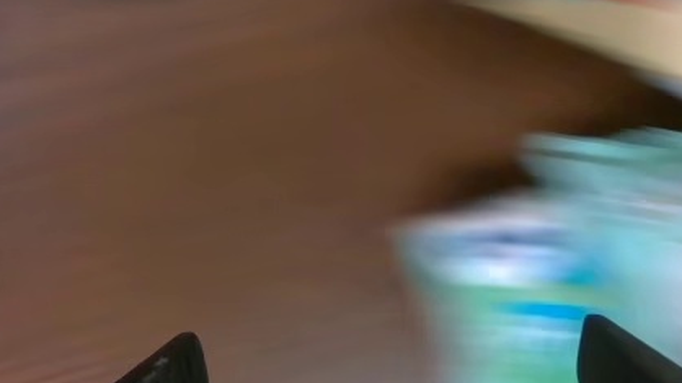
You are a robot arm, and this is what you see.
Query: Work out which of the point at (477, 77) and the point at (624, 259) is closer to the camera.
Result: point at (624, 259)
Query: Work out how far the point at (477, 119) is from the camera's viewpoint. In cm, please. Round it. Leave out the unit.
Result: 21
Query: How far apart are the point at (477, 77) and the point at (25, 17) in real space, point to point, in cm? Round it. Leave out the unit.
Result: 23
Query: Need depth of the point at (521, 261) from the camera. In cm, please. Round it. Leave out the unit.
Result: 18
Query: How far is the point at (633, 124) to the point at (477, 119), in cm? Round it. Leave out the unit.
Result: 6
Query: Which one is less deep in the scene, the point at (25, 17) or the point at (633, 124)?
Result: point at (633, 124)
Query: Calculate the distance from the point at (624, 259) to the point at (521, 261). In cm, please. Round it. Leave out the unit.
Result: 3
